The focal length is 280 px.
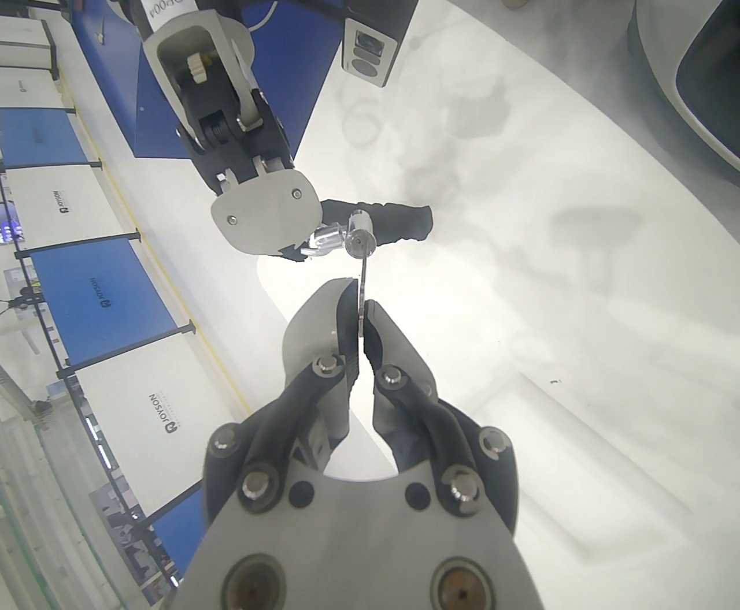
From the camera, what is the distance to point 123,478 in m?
2.143

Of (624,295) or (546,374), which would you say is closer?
(624,295)

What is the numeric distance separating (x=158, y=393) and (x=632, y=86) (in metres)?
3.610

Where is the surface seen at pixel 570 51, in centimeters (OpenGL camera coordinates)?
(54.5, 65.3, -63.9)

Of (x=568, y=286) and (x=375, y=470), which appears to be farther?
(x=375, y=470)

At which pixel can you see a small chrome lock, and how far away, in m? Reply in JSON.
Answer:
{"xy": [356, 233], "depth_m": 0.170}

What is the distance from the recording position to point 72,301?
104.05 inches

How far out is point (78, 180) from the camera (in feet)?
10.954

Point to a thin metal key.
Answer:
[362, 283]

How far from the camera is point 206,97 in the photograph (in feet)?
0.400

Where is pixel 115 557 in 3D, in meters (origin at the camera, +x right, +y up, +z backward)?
(-2.831, -2.932, -2.845)

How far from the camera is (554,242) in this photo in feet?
0.954

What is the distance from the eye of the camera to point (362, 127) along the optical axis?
0.391 meters

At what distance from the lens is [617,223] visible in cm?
25.2

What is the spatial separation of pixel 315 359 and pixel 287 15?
2.083 feet

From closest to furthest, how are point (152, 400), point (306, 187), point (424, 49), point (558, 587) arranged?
1. point (306, 187)
2. point (424, 49)
3. point (558, 587)
4. point (152, 400)

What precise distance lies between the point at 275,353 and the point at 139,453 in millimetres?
1581

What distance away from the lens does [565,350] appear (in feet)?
1.029

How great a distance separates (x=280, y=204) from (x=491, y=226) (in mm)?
267
